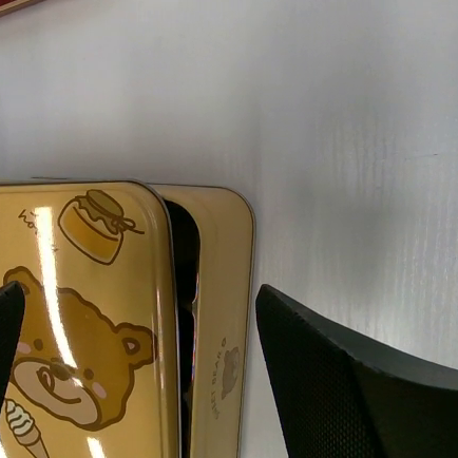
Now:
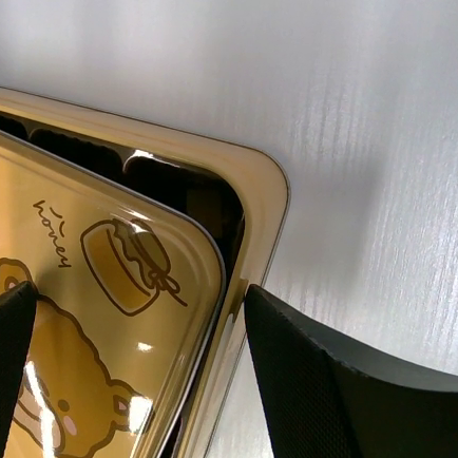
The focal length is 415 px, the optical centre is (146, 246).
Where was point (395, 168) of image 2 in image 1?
[265, 173]
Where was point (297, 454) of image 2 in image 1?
on the gripper
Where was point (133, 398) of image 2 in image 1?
moved
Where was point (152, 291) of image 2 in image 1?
moved
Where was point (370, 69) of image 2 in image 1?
[238, 107]
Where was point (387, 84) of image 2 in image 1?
[250, 117]
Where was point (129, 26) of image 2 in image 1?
[86, 99]
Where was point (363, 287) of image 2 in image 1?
[262, 267]
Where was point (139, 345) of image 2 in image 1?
moved
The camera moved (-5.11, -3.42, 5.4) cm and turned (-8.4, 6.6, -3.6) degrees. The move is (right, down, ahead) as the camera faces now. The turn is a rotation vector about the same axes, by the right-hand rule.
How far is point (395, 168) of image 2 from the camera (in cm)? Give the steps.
In image 1: (265, 173)
Lens distortion: small
With the camera's turn undone = (265, 173) rotated by (8.4, -6.6, 3.6) degrees = (224, 117)
Parallax in x = 224 - 395 = -171 px
Pixels from centre = 224 - 146 = 78 px
Depth = (focal length × move right - pixels from centre × move ahead) / parallax = (415 × (-5.11) - 78 × 5.4) / (-171) = (-2120.65 - 421.2) / (-171) = -2541.85 / (-171) = 14.9 cm
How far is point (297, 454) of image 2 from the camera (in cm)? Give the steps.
In image 1: it moves with the camera, so can't triangulate
Depth ≈ 9.9 cm
